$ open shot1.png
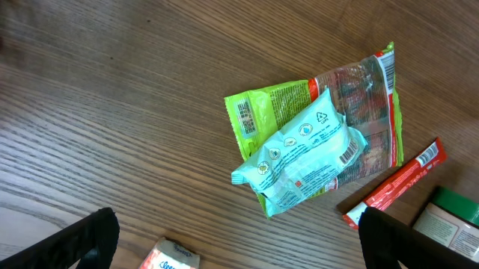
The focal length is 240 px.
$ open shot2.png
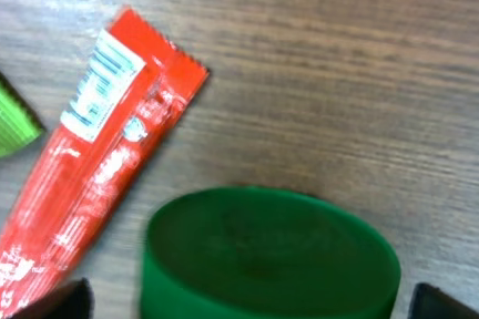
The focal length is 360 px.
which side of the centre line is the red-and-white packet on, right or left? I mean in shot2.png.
left
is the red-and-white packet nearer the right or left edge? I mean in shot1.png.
right
